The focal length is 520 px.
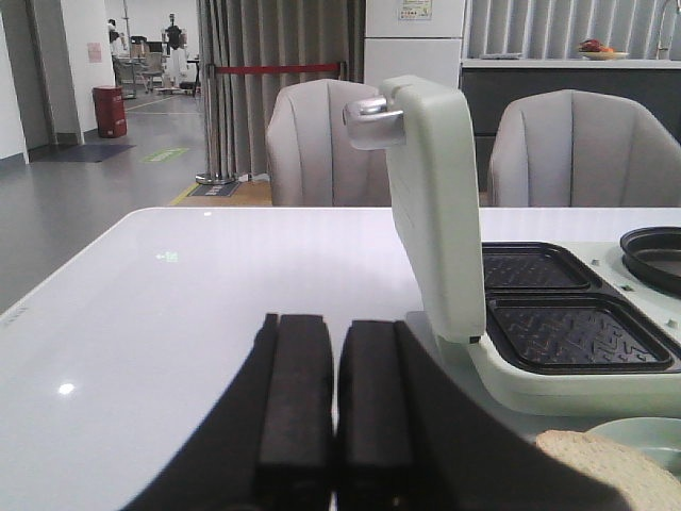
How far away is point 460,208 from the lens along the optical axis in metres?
0.307

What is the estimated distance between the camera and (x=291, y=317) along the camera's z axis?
11.3 cm

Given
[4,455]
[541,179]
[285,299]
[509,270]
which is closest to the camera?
[4,455]

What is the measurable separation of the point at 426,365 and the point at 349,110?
32.9 centimetres

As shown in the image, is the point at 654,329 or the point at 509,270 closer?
the point at 654,329

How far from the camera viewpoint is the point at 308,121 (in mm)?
1715

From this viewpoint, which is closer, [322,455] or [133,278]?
[322,455]

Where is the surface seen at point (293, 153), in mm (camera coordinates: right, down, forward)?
(-155, -250, 1674)

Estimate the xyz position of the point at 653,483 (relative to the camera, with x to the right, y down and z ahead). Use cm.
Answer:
(17.5, 14.1, 29.4)

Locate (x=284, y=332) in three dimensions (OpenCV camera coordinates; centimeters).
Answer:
(-1.2, 2.1, 10.7)

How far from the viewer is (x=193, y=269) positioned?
26.11 inches

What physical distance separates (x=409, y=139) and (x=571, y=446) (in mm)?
217

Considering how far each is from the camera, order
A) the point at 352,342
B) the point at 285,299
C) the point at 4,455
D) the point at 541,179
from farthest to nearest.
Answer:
the point at 541,179 > the point at 285,299 > the point at 4,455 > the point at 352,342

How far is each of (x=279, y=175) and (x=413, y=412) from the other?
1.581 meters

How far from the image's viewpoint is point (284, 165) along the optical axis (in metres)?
1.639

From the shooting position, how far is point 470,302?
328mm

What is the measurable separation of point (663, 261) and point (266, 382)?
0.571 metres

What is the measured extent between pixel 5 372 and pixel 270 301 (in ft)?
0.819

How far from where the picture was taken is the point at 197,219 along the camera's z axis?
0.846 meters

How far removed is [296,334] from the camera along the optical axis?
0.349 ft

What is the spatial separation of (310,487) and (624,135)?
147.1cm

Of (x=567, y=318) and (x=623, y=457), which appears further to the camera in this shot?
(x=567, y=318)

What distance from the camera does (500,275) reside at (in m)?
0.520
